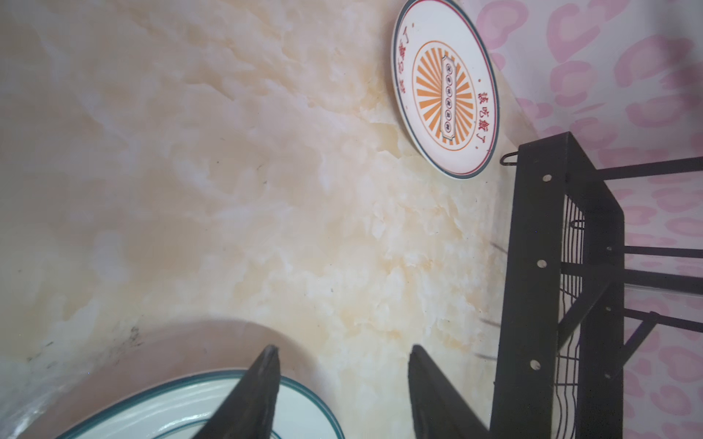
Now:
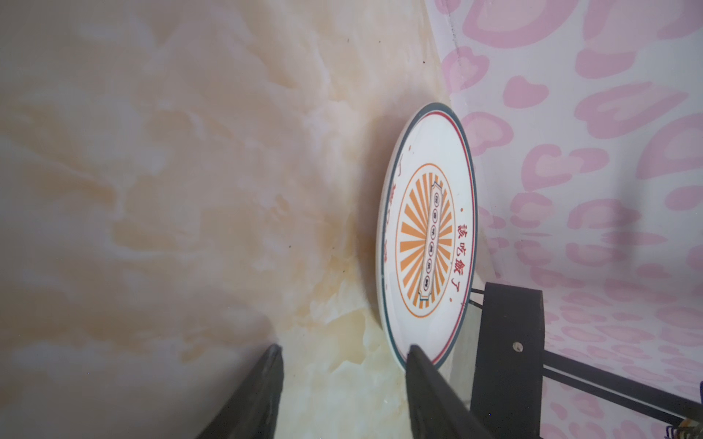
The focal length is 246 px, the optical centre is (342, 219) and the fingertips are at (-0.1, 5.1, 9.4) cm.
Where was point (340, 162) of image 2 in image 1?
[366, 36]
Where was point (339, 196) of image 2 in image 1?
[369, 56]
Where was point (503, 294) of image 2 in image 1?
[533, 147]
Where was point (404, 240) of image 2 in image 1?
[420, 89]
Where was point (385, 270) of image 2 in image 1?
[402, 97]
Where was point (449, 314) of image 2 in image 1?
[476, 155]
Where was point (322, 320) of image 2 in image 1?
[368, 119]
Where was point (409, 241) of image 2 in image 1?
[424, 90]
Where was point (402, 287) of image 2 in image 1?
[423, 119]
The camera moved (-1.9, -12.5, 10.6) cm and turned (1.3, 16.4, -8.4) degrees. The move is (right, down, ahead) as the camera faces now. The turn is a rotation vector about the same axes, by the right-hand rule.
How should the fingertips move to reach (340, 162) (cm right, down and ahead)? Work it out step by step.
Same point in image 1: (366, 36)
Lens distortion: small, but non-square pixels can throw off triangulation
Estimated depth ≈ 12.3 cm
Right of the camera ≈ -0.1 cm
Down from the camera ≈ -2.7 cm
From the fingertips = (right, down, depth) - fingertips = (-0.1, -2.7, 12.3) - (-0.1, 5.1, 9.4) = (0.0, -7.8, 2.9) cm
Is that point where the fingertips would close? no
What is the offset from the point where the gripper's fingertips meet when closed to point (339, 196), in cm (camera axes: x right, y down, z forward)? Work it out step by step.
Same point in image 1: (369, 56)
Lens distortion: small, but non-square pixels can throw off triangulation
Estimated depth ≈ 12.3 cm
Right of the camera = (x - centre x) · depth / focal length = (339 - 342) · 12.3 / 246 = -0.2 cm
Down from the camera = (y - centre y) · depth / focal length = (196 - 219) · 12.3 / 246 = -1.2 cm
From the fingertips = (right, down, depth) - fingertips = (-0.2, -1.2, 12.3) - (-0.1, 5.1, 9.4) = (-0.1, -6.3, 2.9) cm
Is that point where the fingertips would close? no
